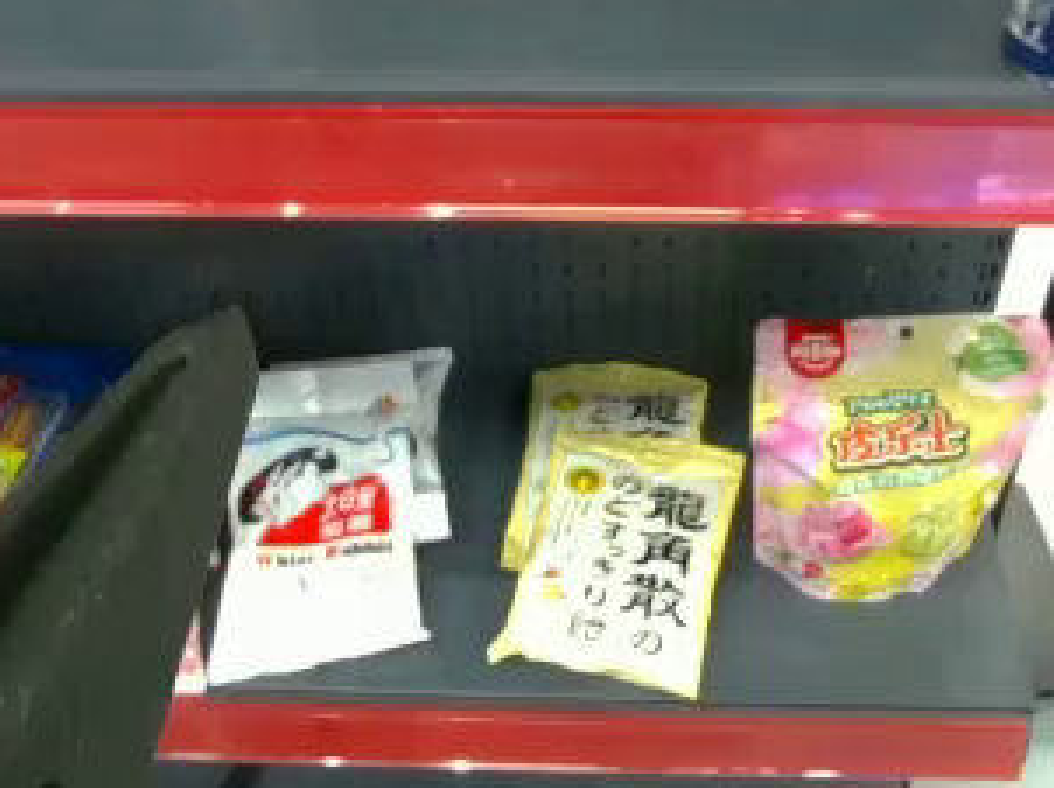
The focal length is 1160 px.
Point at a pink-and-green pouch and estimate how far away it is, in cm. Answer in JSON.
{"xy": [898, 453], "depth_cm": 68.9}
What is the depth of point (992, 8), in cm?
45.4
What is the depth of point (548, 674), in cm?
71.7
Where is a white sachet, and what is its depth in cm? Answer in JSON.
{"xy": [327, 513], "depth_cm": 75.2}
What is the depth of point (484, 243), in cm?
83.1
